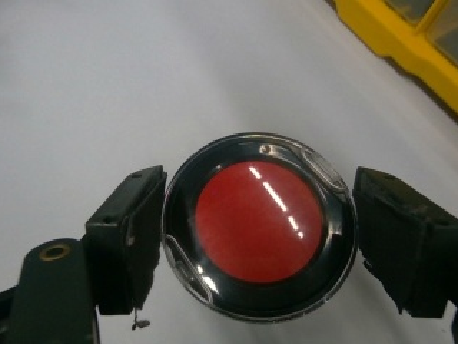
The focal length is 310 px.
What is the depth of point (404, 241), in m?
0.07
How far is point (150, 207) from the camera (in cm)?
8.2
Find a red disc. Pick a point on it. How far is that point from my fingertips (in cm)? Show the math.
Where the fingertips would meet: pixel (251, 189), depth ≈ 11.2 cm
Red disc: pixel (258, 208), depth ≈ 8.4 cm
Forward = object depth - fingertip depth = 8.4 - 11.2 = -2.8 cm
Right of the fingertips ≈ 0.0 cm
Down from the fingertips ≈ 0.3 cm
Distance = √(forward² + right² + down²) = √((-2.8)² + 0.0² + 0.3²) = 2.8 cm
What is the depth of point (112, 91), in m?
0.22
